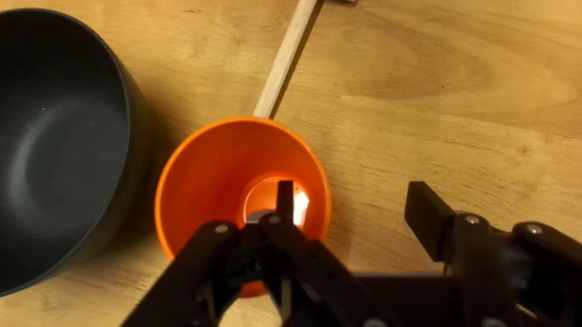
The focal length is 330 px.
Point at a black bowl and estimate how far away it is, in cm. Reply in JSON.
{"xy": [75, 127], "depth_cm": 25.7}
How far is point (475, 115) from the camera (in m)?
0.21
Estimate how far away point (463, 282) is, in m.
0.08
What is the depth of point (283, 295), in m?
0.10
